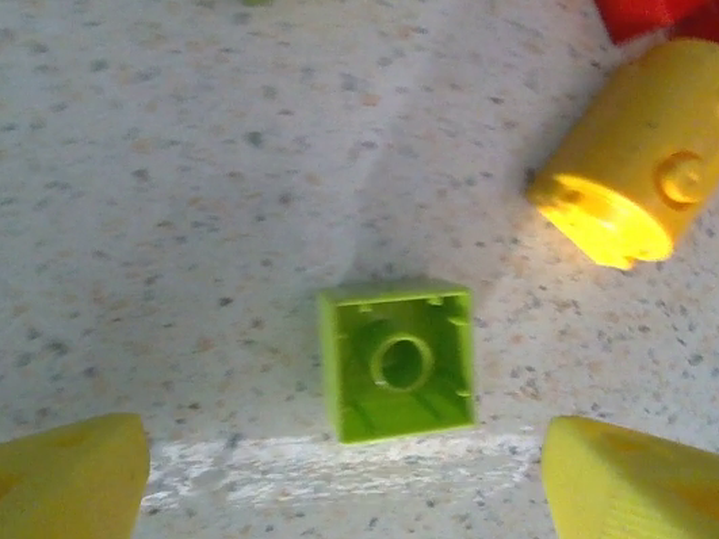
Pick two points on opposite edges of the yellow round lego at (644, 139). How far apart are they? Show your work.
Actual size ≈ 3.6 cm
Edge pixels: (593, 100), (713, 191)
Size in pixels = √((713 − 593)² + (191 − 100)²) = 151 px
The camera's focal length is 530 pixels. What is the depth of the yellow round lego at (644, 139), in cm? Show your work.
Distance from the camera = focal length × actual size / size in pixels = 530 × 3.6 / 151 = 12.6 cm
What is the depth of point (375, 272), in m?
0.135
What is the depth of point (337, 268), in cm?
13.3
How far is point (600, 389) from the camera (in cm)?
15.0
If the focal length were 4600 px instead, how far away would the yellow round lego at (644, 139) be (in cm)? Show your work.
Distance from the camera = focal length × actual size / size in pixels = 4600 × 3.6 / 151 = 109.7 cm
